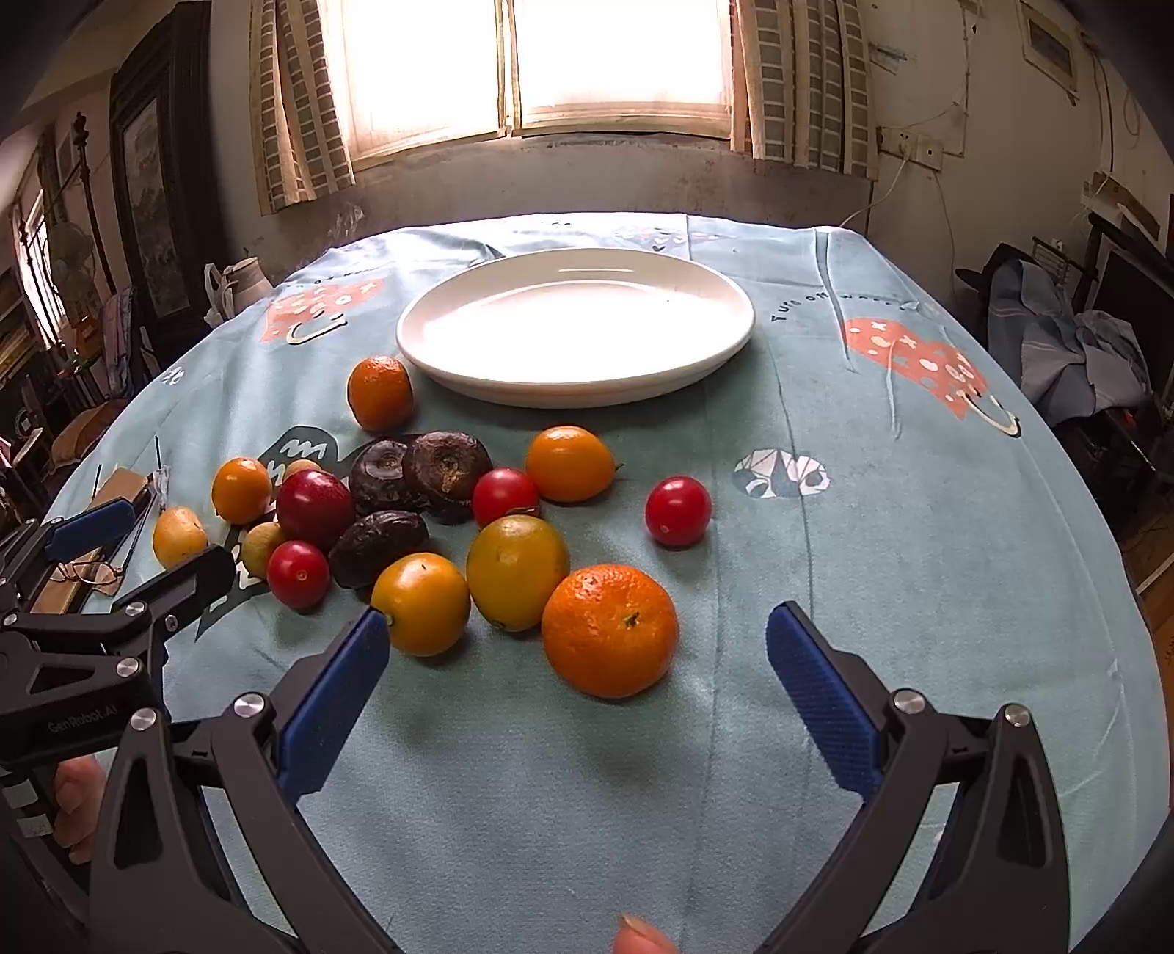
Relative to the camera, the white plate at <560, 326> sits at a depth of 0.333 meters.
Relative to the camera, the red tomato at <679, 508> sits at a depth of 0.177 meters.
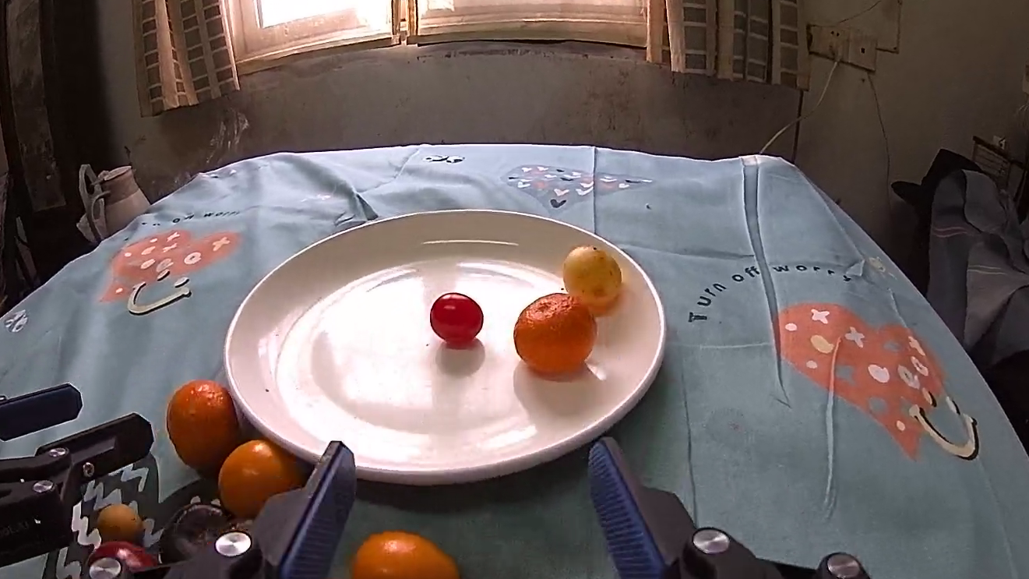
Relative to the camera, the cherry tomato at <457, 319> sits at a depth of 0.272 meters.
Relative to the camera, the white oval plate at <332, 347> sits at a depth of 0.289 meters.
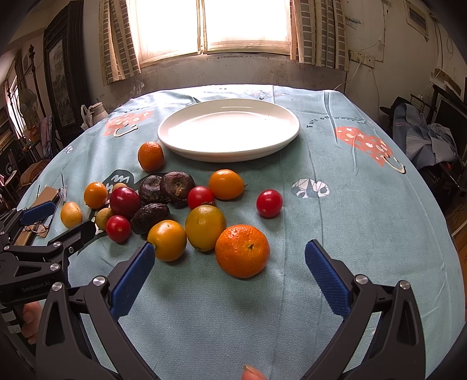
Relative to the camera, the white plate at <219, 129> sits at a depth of 0.332 meters.
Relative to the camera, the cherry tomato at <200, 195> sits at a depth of 0.186 meters.
